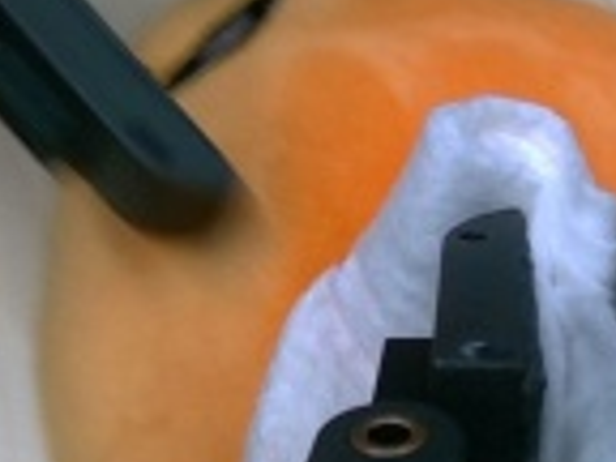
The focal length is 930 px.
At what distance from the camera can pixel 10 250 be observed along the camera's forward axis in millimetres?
239

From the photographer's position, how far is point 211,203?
10.4 centimetres

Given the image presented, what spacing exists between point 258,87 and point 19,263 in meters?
0.13

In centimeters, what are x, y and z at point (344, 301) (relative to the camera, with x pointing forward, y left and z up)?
(9.8, -0.4, -0.7)

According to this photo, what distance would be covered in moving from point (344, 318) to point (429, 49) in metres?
0.04

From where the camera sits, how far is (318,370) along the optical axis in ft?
0.31

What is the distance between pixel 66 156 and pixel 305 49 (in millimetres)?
33

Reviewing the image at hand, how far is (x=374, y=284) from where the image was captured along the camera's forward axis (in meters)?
0.10

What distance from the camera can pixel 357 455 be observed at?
0.07 meters

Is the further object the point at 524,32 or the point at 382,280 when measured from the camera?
the point at 524,32

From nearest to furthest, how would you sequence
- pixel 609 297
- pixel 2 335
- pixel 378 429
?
pixel 378 429 < pixel 609 297 < pixel 2 335

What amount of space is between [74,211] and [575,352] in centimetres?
7.0

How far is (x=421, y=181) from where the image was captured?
9.9 centimetres

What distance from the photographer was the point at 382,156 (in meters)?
0.11

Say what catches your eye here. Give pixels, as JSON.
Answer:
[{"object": "white wipe", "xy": [425, 284]}]

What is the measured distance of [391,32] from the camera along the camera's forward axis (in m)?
0.12

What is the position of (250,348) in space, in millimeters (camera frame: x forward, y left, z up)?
(100, 6, -12)

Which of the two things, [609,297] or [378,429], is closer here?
[378,429]
